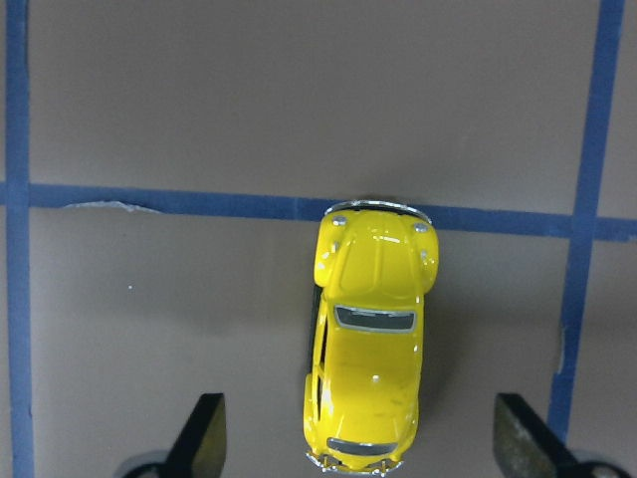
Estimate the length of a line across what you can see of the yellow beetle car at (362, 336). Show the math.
True span ≈ 4.3 cm
Endpoints: (313, 332), (423, 342)
Span in pixels = √((423 − 313)² + (342 − 332)²) = 110 px
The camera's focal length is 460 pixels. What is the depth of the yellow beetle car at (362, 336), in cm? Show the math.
Distance = focal length × true span / span in pixels = 460 × 4.3 / 110 = 18.0 cm
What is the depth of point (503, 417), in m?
0.139
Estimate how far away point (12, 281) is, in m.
0.201
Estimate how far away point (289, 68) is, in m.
0.191
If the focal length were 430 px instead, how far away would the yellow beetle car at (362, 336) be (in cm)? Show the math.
Distance = focal length × true span / span in pixels = 430 × 4.3 / 110 = 16.8 cm
